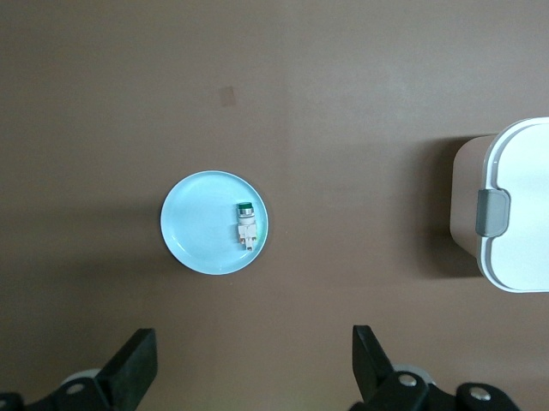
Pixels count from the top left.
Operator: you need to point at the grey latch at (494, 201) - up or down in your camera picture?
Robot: Up.
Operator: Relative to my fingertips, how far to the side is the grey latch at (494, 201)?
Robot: 29.4 cm to the right.
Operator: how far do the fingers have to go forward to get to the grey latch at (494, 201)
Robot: About 27.3 cm.
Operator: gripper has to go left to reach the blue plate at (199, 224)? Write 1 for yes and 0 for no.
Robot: 1
